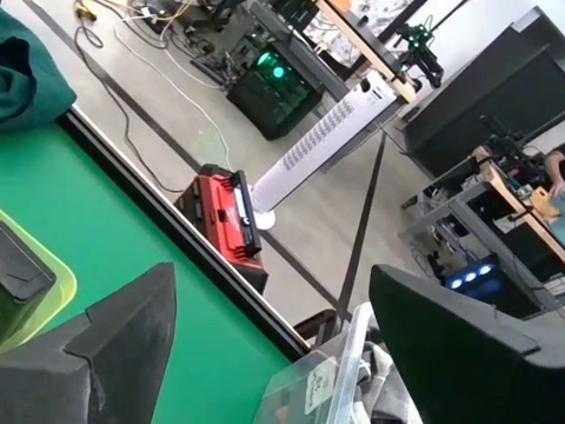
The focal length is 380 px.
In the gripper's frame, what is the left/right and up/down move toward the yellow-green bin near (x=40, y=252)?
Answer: It's 157 mm to the left and 66 mm down in the gripper's frame.
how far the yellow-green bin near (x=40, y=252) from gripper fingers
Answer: Something like 227 mm.
